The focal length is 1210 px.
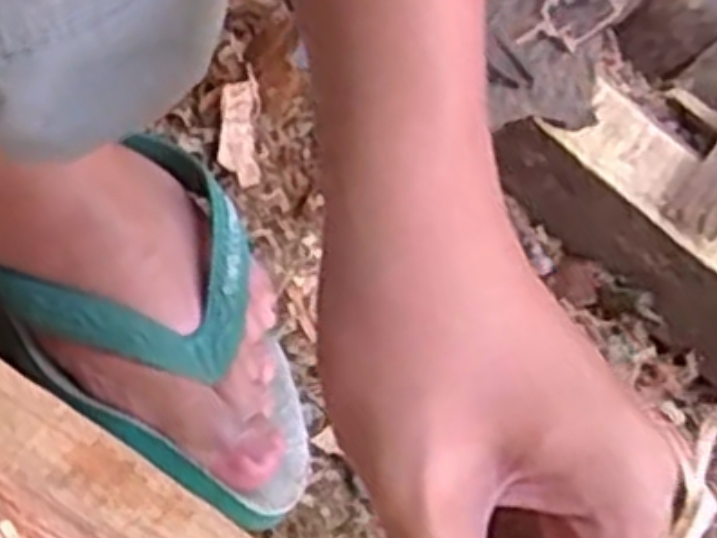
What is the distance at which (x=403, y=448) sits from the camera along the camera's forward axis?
0.279 m

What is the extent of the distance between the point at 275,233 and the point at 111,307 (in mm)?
115

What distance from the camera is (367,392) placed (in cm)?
28.3

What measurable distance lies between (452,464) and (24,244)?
20.9cm

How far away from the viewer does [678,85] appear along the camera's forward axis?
56.9cm

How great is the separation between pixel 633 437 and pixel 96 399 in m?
0.212

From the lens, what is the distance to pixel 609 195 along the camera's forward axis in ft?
1.653

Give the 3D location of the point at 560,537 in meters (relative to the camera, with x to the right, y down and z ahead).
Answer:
(0.048, 0.064, 0.295)

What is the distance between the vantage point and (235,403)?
0.443 metres

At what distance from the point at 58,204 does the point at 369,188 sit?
6.94 inches

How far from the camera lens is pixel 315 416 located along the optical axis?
489mm

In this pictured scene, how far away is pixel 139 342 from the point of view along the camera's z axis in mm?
428

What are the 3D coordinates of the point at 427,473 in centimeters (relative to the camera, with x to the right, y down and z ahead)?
(1.5, 4.6, 27.8)

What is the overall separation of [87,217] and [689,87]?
28.9 centimetres

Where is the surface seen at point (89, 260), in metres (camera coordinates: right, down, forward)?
(-0.097, -0.003, 0.429)

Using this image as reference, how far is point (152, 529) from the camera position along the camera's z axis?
40.8cm

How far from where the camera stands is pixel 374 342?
0.926 feet
